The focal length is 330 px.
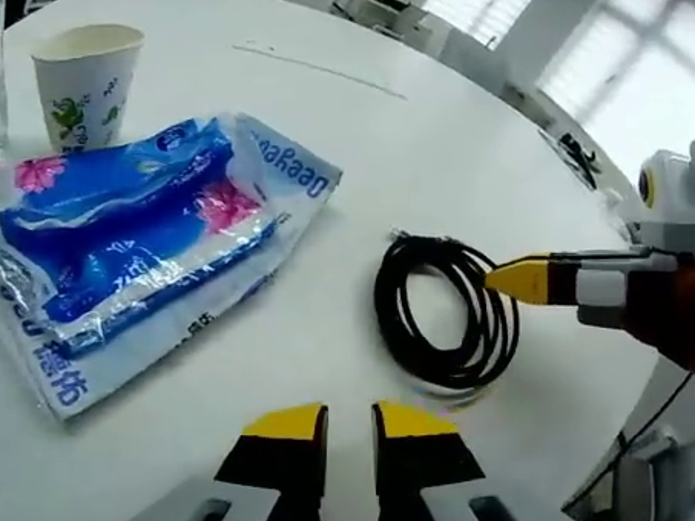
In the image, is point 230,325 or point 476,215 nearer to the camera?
point 230,325

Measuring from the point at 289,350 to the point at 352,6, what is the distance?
12.528 ft

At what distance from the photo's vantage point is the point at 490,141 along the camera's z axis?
585mm

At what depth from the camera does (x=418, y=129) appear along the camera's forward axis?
42.0cm

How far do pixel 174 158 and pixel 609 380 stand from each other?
0.477m

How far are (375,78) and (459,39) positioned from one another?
1.476 meters

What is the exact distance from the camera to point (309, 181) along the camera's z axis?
20.9cm

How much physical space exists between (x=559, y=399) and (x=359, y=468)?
202 millimetres

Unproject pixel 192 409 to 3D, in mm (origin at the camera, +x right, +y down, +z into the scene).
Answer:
(-66, 64, 117)

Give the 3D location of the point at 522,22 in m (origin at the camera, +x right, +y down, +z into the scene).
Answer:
(1.721, -2.363, 2.204)

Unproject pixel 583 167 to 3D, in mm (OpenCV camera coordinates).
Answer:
(1164, -460, 1243)

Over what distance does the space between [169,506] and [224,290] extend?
10.5 centimetres

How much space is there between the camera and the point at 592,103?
1.795 m

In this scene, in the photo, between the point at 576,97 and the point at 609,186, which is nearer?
the point at 609,186

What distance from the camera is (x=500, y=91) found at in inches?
61.17

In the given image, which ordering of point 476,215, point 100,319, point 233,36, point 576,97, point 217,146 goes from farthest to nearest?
1. point 576,97
2. point 233,36
3. point 476,215
4. point 217,146
5. point 100,319

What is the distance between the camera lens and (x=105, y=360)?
10.3 cm

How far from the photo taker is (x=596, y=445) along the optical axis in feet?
0.675

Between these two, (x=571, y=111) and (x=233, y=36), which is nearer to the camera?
(x=233, y=36)

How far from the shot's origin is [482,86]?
1.566m

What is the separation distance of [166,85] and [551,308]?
457mm

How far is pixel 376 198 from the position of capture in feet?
0.874

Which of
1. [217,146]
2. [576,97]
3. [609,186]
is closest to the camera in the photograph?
[217,146]
